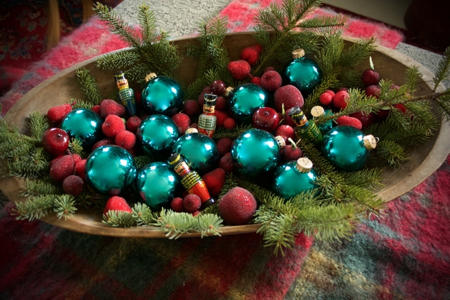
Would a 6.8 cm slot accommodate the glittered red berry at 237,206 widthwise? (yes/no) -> yes
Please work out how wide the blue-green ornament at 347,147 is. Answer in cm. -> Around 6 cm, I'd say.
